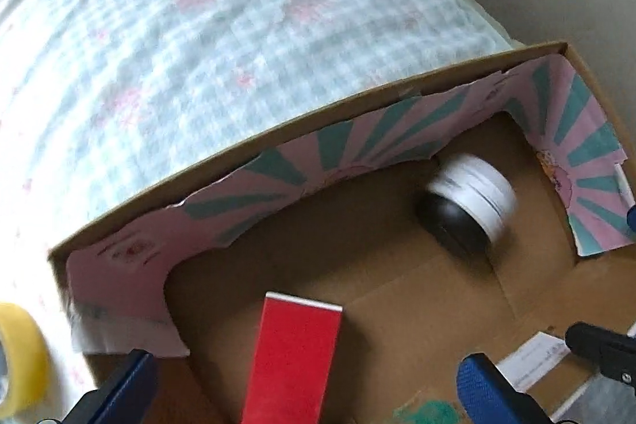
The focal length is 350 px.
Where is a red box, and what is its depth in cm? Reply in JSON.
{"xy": [298, 331], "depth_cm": 18.0}
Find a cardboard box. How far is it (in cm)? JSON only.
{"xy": [352, 245], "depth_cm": 22.7}
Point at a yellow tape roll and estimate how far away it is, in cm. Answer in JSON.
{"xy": [16, 365], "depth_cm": 17.7}
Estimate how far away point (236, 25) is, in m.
0.244
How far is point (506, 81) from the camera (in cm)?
17.1
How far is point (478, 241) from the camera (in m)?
0.188
